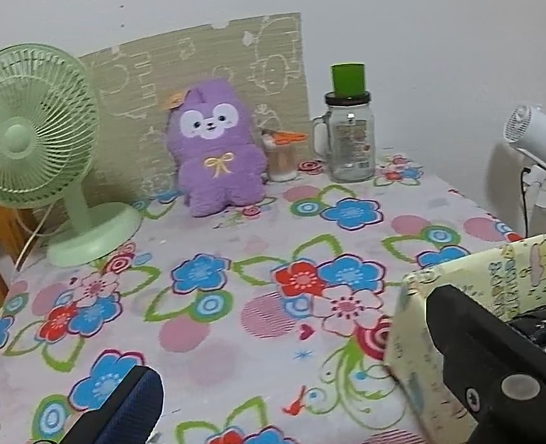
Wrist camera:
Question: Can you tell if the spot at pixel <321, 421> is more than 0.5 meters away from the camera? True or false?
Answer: false

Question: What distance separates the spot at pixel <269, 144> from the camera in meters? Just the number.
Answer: 0.630

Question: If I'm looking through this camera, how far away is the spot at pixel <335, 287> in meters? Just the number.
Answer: 0.391

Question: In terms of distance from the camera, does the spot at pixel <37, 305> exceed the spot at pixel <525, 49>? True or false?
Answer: false

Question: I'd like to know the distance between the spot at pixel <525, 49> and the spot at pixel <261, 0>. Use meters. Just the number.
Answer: 0.623

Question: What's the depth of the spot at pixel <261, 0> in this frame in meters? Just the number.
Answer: 0.594

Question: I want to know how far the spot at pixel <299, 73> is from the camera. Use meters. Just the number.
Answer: 0.666

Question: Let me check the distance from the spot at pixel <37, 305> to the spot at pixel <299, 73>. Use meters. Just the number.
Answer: 0.567

